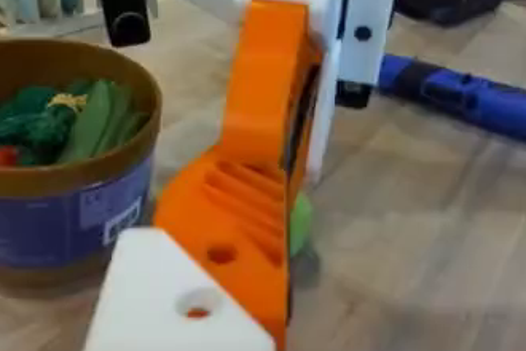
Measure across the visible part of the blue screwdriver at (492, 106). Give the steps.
Actual span ≈ 4.4 cm
Edges: (486, 128), (499, 84)
Span in pixels = √((499 - 486)² + (128 - 84)²) = 46 px
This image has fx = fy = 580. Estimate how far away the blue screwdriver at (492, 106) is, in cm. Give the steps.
Distance = focal length × actual span / span in pixels = 580 × 4.4 / 46 = 55.5 cm
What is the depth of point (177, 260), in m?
0.119
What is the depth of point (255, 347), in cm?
9.7
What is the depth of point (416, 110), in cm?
58.7
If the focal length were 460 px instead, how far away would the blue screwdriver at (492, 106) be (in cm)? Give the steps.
Distance = focal length × actual span / span in pixels = 460 × 4.4 / 46 = 44.0 cm
